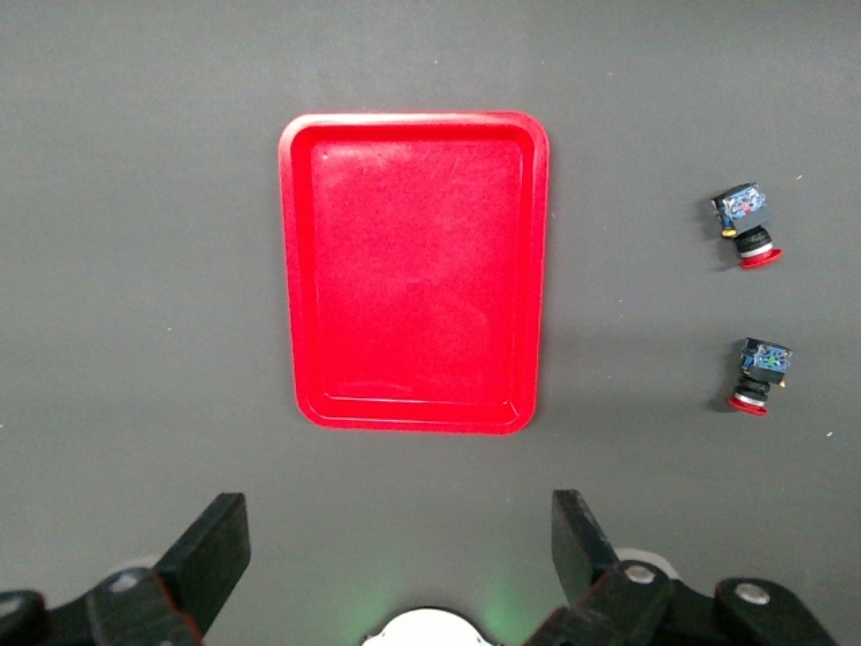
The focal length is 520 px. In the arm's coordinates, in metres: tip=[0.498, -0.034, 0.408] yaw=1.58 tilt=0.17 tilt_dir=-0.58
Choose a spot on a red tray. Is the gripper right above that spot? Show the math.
Red tray: at (413, 268)
Going straight down, the gripper lands at: (461, 297)
Gap right in the image ≈ -0.051 m
Gap up in the image ≈ 0.032 m
Image right, in the arm's axes = (cos(yaw), sin(yaw)) = (cos(1.58), sin(1.58)) = (-0.009, 1.000)
Image up, in the arm's axes = (-sin(yaw), cos(yaw)) = (-1.000, -0.009)
Move = gap right * image right + gap up * image up = -0.051 * (-0.009, 1.000) + 0.032 * (-1.000, -0.009) = (-0.032, -0.051) m
Target = tip + move = (0.498, -0.034) + (-0.032, -0.051) = (0.466, -0.085) m
Length of the move = sqrt((-0.032)^2 + (-0.051)^2) = 0.060 m
Lined up (within 0.02 m)? 0.060 >= 0.02, so no
